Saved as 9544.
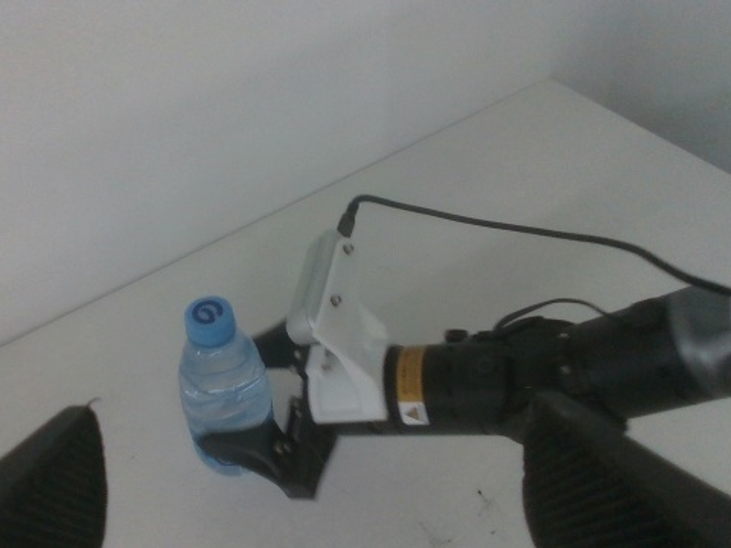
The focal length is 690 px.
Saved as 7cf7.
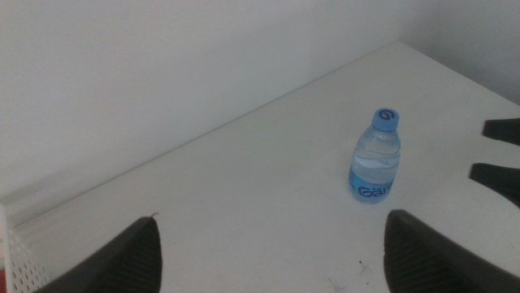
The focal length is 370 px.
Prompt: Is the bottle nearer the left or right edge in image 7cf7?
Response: right

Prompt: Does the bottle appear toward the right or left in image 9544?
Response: left

